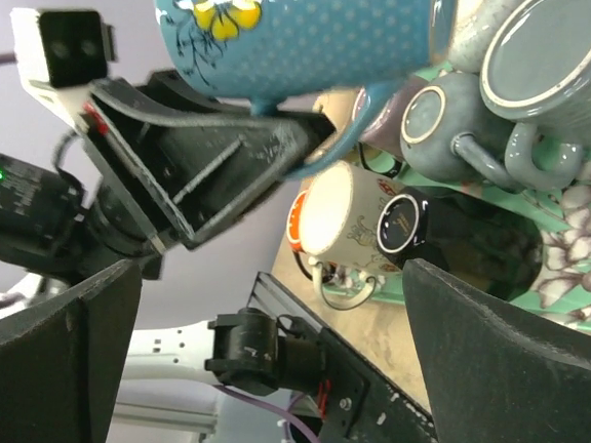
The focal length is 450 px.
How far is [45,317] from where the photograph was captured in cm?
9.1

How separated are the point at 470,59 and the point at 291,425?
0.483m

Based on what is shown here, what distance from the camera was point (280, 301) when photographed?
0.739 metres

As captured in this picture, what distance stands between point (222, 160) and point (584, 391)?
0.182 metres

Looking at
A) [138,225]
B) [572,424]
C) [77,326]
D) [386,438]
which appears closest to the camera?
[572,424]

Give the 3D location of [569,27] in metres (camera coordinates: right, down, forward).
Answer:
(0.176, -0.125, 0.292)

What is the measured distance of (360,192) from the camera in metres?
0.423

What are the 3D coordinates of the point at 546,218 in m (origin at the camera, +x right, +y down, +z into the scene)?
(0.199, -0.002, 0.361)

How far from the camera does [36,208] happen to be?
0.252 m

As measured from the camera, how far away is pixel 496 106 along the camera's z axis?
325 mm

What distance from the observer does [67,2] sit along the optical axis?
639 mm

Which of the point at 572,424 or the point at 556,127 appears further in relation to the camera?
the point at 556,127

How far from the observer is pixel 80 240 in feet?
0.931

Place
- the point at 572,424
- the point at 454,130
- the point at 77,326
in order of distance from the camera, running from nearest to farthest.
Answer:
the point at 572,424, the point at 77,326, the point at 454,130

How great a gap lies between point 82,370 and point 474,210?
30.6 cm

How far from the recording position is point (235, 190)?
223 mm

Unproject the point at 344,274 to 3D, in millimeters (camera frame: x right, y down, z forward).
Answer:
(63, 70, 592)

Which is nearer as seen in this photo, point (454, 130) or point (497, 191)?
point (454, 130)

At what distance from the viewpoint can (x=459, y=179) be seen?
393 millimetres

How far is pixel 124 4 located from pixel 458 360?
735 millimetres

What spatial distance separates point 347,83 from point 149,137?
115 mm

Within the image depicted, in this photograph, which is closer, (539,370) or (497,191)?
(539,370)

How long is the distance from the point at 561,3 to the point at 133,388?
0.791 meters
